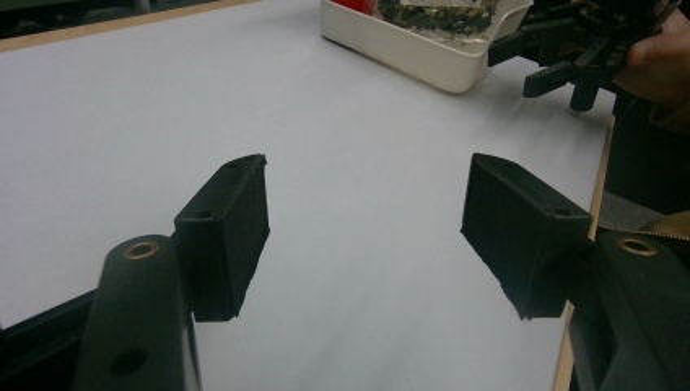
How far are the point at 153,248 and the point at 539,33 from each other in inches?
16.08

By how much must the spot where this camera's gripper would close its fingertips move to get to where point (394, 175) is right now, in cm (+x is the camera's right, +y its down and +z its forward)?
(3.6, -1.2, 17.9)

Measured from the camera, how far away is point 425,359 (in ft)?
0.603

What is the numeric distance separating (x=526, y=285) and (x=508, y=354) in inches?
5.49

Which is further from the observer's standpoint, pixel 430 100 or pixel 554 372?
pixel 430 100

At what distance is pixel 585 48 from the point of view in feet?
1.171

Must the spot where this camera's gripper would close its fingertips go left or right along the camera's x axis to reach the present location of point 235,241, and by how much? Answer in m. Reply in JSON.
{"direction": "left", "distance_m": 0.030}

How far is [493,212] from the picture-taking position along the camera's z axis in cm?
9.3

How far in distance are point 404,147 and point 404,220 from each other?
9.0cm

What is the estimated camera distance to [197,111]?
308mm

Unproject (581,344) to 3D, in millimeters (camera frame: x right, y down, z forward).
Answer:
(46, 29, 68)

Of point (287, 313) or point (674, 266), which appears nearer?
point (674, 266)

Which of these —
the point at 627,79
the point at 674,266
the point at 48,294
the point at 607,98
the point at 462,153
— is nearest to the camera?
the point at 674,266

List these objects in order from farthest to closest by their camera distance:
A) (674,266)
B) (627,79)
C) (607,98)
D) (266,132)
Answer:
(607,98) → (627,79) → (266,132) → (674,266)

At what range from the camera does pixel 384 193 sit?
27.0 cm

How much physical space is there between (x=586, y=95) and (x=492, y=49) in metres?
0.123

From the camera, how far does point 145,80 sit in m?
0.330

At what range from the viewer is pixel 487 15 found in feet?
1.374

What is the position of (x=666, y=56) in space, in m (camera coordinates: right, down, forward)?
(0.291, -0.127, 0.318)

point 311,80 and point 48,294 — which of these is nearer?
point 48,294

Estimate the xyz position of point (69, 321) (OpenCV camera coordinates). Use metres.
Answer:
(-0.051, 0.023, 0.065)

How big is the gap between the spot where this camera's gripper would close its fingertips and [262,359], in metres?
0.114

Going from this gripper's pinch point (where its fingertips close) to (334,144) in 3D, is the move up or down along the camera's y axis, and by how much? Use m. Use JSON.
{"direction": "up", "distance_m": 0.040}

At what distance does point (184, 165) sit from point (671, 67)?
17.42 inches

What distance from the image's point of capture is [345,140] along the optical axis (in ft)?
1.020

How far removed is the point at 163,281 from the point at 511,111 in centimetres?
42.3

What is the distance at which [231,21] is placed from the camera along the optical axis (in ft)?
1.531
